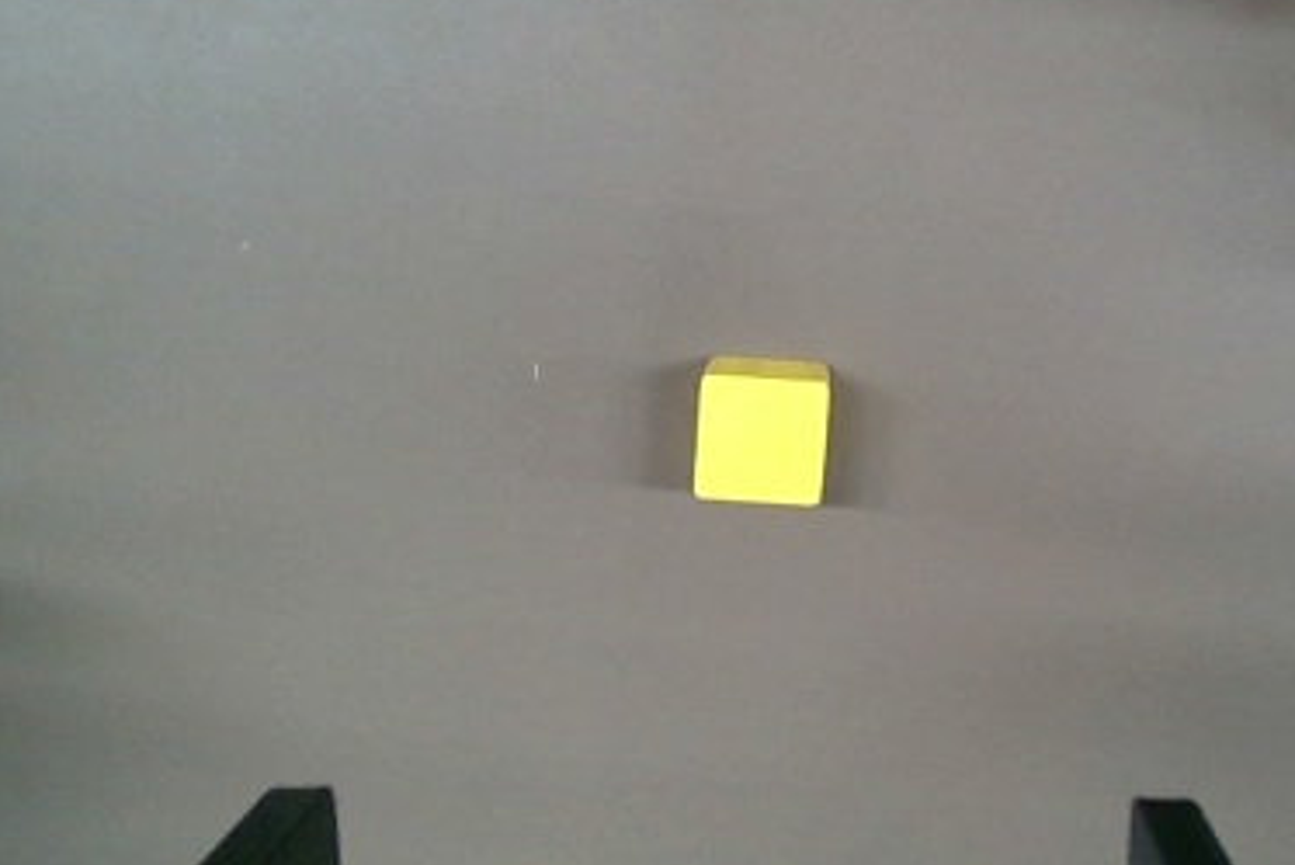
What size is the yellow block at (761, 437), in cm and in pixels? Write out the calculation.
True size ≈ 5.7 cm
Edge pixels: (757, 503), (767, 357)
Size in pixels = sqrt((767 - 757)^2 + (503 - 357)^2) = 146 px
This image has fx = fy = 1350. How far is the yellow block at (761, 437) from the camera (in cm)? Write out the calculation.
Depth = focal length * true size / size in pixels = 1350 * 5.7 / 146 = 52.7 cm
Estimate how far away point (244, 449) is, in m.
0.569
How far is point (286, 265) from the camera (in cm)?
55.8
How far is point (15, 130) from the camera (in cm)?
54.8
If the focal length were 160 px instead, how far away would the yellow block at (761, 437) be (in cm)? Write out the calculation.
Depth = focal length * true size / size in pixels = 160 * 5.7 / 146 = 6.2 cm
